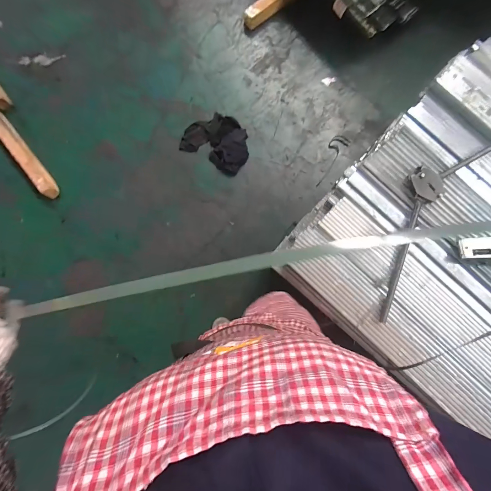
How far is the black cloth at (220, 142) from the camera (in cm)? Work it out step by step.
Edge pixels: (186, 128), (247, 160)
Actual size ≈ 33.4 cm
Size in pixels = √((247 - 186)² + (160 - 128)²) = 69 px
Focal length ≈ 280 px
Depth = focal length · actual size / size in pixels = 280 · 33.4 / 69 = 135.5 cm
